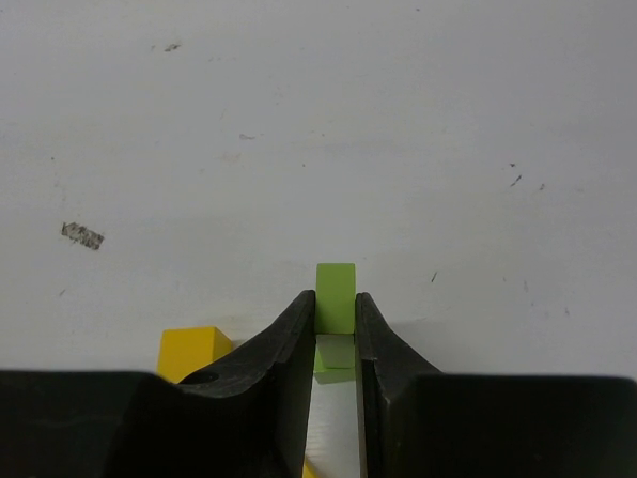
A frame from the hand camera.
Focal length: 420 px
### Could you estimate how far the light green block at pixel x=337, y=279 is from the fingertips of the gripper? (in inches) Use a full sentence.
Distance from the claw tips to the light green block at pixel x=337, y=279 is estimated at 0.6 inches.

